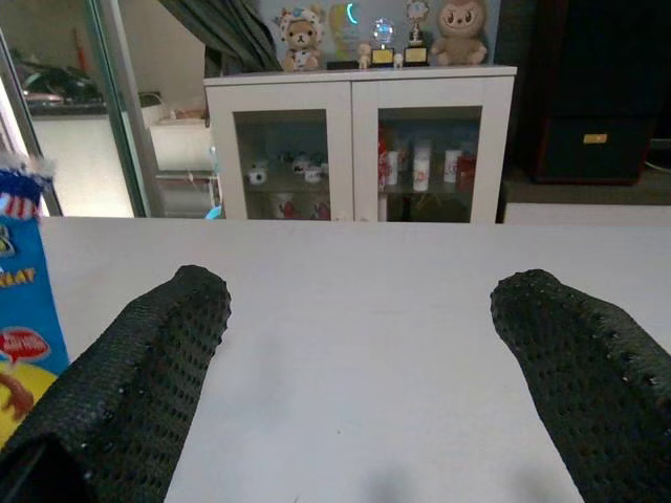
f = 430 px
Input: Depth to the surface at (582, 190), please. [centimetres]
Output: About 91.5cm.
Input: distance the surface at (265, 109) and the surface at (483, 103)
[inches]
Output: ~18.8in
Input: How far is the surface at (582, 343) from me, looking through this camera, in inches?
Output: 2.9in.
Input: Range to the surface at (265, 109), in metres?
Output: I'd estimate 0.954m.
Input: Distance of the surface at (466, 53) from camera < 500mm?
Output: no
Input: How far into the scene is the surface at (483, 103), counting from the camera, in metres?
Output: That's 0.885m.
